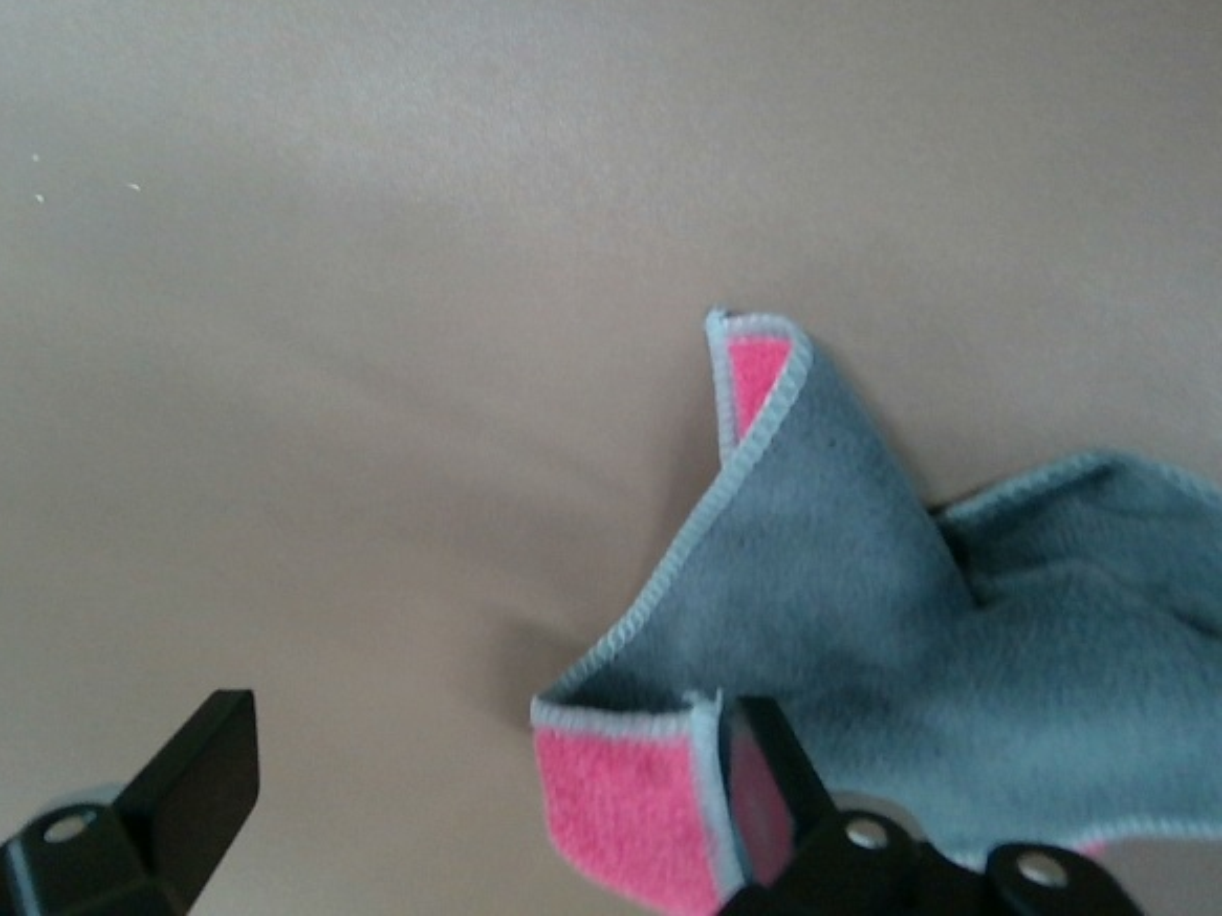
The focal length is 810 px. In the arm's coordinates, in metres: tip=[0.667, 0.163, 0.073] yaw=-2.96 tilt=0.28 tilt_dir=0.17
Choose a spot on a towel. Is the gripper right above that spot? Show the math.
Towel: pixel (996, 663)
Going straight down, the gripper lands at: (584, 596)
Offset right in the picture ≈ 0.098 m
Offset up in the picture ≈ 0.005 m (measured parallel to the ground, though from here the point appears below the landing spot)
Picture right, in the arm's axes = (cos(yaw), sin(yaw)) = (cos(-2.96), sin(-2.96)) = (-0.984, -0.181)
Picture up, in the arm's axes = (-sin(yaw), cos(yaw)) = (0.181, -0.984)
Move = offset right × picture right + offset up × picture up = 0.098 × (-0.984, -0.181) + 0.005 × (0.181, -0.984) = (-0.096, -0.023) m
Target = tip + move = (0.667, 0.163) + (-0.096, -0.023) = (0.571, 0.140) m
Distance to move = √((-0.096)² + (-0.023)²) = 0.099 m
Lined up (within 0.02 m)? 0.099 ≥ 0.02, so no
